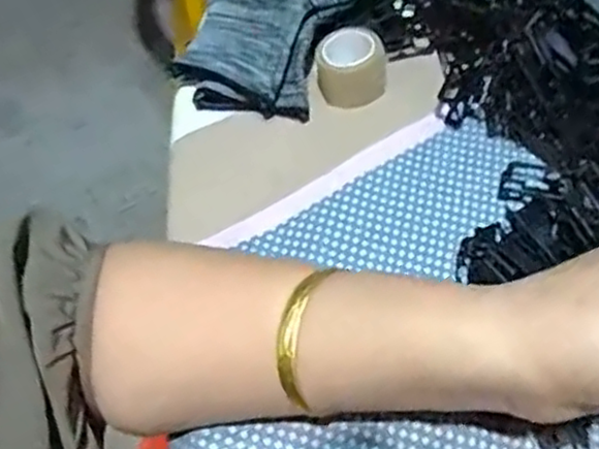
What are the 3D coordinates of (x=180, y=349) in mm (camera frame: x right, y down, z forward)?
(-44, 47, 264)

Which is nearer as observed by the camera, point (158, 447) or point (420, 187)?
point (420, 187)

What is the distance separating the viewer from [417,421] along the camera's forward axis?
0.286 meters

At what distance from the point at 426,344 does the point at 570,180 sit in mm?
163

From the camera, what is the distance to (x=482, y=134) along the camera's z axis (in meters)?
0.383

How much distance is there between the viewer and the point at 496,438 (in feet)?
0.916

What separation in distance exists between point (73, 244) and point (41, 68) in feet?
5.399

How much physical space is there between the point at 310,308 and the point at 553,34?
21.0 centimetres

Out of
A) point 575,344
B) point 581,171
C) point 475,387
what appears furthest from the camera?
point 581,171

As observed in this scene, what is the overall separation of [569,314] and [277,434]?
14.4cm

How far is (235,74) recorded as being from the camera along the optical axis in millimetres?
397

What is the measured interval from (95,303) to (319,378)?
95 millimetres

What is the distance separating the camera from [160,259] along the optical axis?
28.7cm

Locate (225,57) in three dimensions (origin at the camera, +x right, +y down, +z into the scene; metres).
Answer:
(-0.040, -0.092, 0.412)

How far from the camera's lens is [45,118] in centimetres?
179.7

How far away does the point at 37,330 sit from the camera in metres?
0.267

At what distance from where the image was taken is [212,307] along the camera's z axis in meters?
0.272

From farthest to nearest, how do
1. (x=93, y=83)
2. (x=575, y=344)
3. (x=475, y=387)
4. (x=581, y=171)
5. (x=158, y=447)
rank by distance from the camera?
(x=93, y=83), (x=158, y=447), (x=581, y=171), (x=475, y=387), (x=575, y=344)

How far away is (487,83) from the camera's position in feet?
1.254

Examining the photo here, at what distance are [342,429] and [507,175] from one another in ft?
0.522

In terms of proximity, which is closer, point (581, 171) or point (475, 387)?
point (475, 387)

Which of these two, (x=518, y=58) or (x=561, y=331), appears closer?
(x=561, y=331)

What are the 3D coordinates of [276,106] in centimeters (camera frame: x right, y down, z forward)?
(-1.2, -6.4, 40.1)
